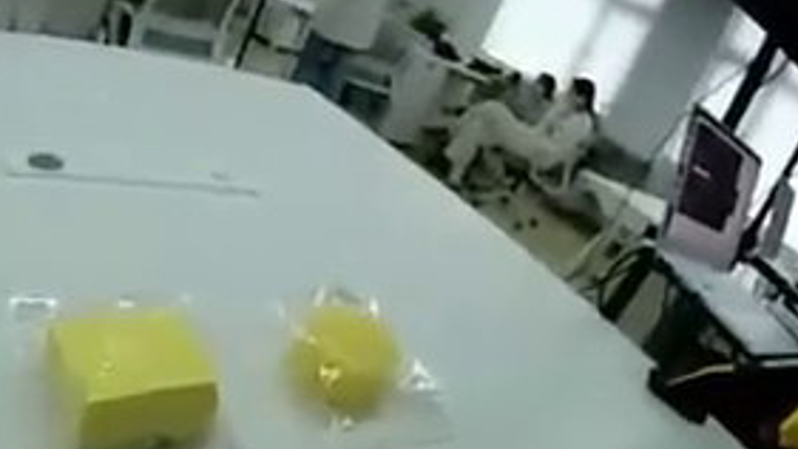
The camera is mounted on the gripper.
Query: If the square yellow silicone block at 132,382's image x-coordinate (increasing rightward) were mistakenly reported using the rounder yellow silicone block at 347,353's, would the value be too large or too small?
a. too large b. too small
Result: a
Query: Would the square yellow silicone block at 132,382 sit on the left once the photo is rotated through 180 degrees?
a. yes b. no
Result: b
